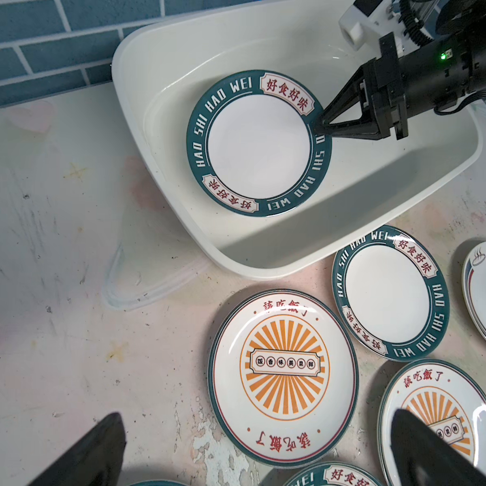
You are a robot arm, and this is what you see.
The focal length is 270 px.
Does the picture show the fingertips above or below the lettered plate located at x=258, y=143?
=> below
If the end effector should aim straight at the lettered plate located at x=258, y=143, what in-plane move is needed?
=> left 0.1 centimeters and up 5.3 centimeters
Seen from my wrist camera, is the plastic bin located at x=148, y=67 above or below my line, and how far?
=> up 13.3 centimeters
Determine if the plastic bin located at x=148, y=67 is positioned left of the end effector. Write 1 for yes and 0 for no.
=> 1
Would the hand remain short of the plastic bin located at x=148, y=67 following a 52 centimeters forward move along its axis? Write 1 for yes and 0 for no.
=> 0
